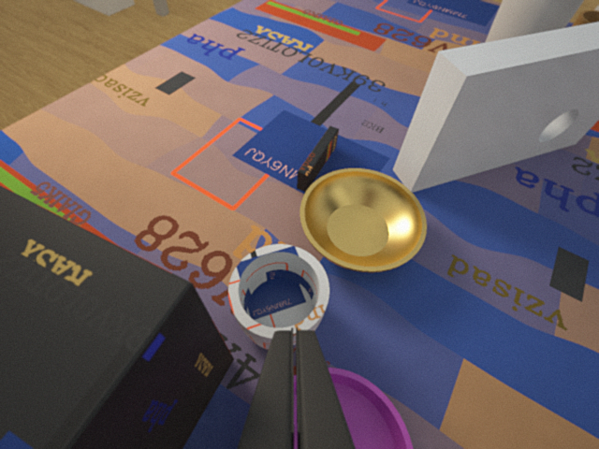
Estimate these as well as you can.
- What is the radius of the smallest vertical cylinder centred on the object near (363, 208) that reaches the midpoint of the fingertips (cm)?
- 10 cm
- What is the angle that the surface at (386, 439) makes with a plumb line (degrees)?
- 89°
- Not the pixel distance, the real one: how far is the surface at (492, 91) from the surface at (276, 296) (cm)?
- 17 cm
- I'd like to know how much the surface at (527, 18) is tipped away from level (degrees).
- 88°
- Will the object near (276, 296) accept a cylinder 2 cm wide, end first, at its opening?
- yes
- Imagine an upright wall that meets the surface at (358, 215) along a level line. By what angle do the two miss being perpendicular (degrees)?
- 0°
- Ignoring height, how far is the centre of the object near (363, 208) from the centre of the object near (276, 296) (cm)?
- 8 cm
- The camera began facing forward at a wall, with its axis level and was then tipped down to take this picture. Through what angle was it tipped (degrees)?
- 55°
